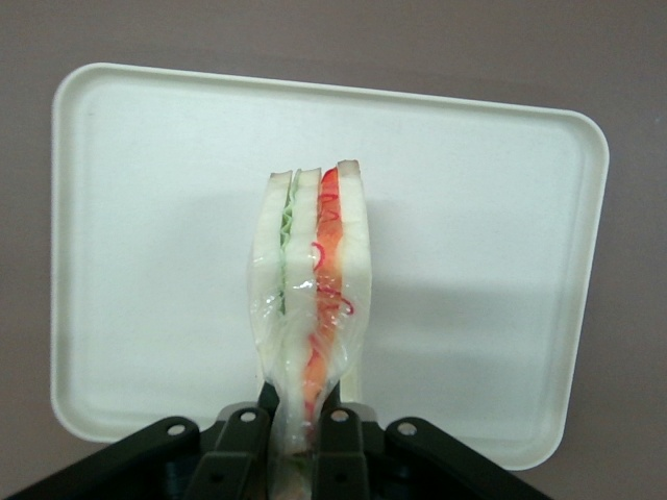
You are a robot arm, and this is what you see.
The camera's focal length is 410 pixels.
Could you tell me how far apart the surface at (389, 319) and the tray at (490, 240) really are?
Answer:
94mm
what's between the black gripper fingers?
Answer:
a wrapped sandwich
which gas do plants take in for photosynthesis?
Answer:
carbon dioxide
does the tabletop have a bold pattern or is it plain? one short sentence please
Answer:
it's a plain brownish-grey surface with no bold pattern.
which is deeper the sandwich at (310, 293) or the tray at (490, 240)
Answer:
the tray
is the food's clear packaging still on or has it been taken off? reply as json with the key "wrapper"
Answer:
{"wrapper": "on"}
